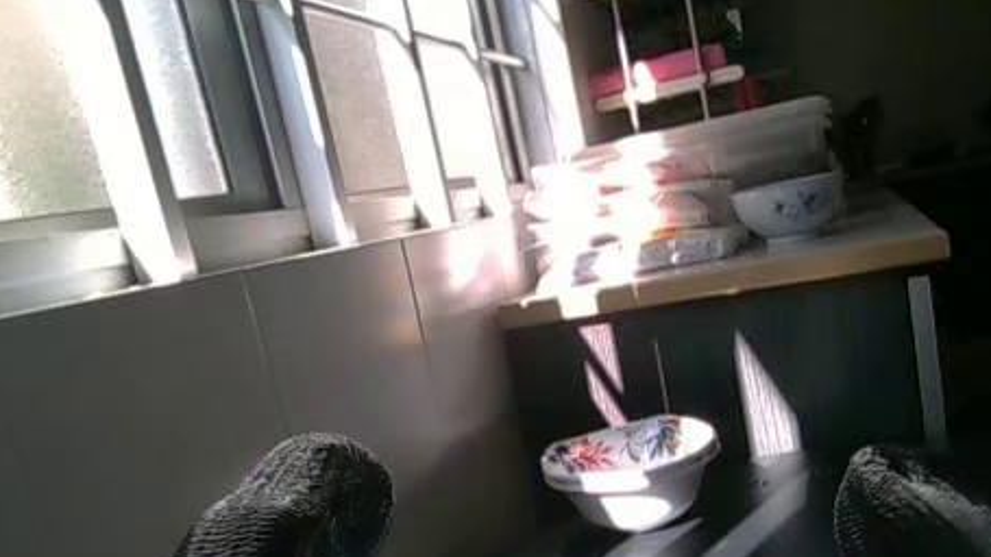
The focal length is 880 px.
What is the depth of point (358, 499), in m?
0.09
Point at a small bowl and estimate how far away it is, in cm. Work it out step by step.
Position in the image: (632, 475)
Edge pixels: (566, 494), (716, 455)
Size in pixels = √((716 − 566)² + (494 − 455)²) = 155 px
Actual size ≈ 11.4 cm
Depth = focal length × actual size / size in pixels = 880 × 11.4 / 155 = 64.7 cm
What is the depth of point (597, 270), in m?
0.88
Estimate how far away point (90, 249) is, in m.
0.50
